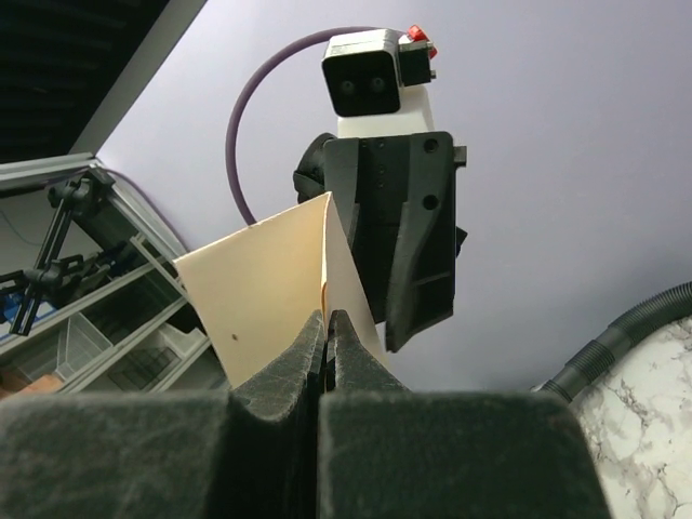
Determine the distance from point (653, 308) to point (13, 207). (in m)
3.784 meters

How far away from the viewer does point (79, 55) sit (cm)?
269.3 centimeters

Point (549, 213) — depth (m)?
0.722 meters

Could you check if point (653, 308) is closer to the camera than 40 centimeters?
no

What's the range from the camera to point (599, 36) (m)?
0.622 meters

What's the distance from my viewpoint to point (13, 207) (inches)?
119.3 inches

